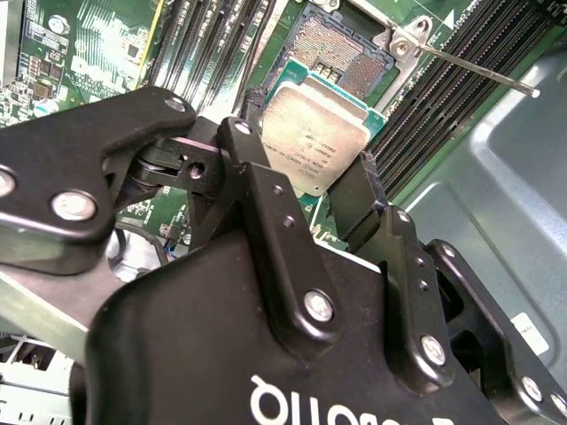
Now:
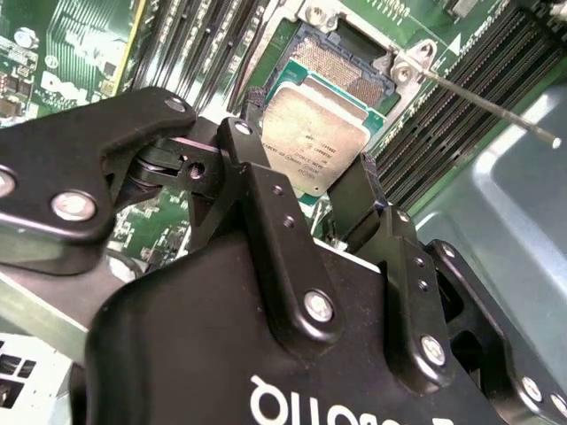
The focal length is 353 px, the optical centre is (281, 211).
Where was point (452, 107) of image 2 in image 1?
[448, 79]
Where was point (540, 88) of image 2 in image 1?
[530, 59]
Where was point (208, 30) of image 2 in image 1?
[222, 12]
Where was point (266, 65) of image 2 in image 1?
[274, 45]
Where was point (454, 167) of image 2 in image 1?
[453, 138]
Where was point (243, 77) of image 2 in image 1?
[254, 56]
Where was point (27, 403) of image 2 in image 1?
[60, 366]
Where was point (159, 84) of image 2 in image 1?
[177, 64]
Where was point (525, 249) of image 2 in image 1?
[518, 206]
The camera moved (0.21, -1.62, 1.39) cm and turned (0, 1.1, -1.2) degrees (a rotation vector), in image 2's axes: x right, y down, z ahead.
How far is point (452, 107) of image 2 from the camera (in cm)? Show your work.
Match in image 1: (448, 79)
Lens distortion: small
With the camera's turn undone = (448, 79) rotated by (0, -1.1, 1.2) degrees = (442, 84)
Shift in y = 84 - 107 = -23 px
Pixels from centre = 84 - 211 = -127 px
Depth = (focal length · move down - pixels from centre · move ahead) / shift = (353 · (-1.62) - (-127) · 1.39) / (-23) = (-571.86 - (-176.53)) / (-23) = -395.33 / (-23) = 17.2 cm
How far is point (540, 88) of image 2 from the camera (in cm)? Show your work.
Match in image 1: (530, 59)
Lens distortion: small
With the camera's turn undone = (530, 59) rotated by (0, -1.1, 1.2) degrees = (523, 66)
Shift in y = 66 - 88 = -22 px
Pixels from centre = 66 - 211 = -145 px
Depth = (focal length · move down - pixels from centre · move ahead) / shift = (353 · (-1.62) - (-145) · 1.39) / (-22) = (-571.86 - (-201.55)) / (-22) = -370.31 / (-22) = 16.8 cm
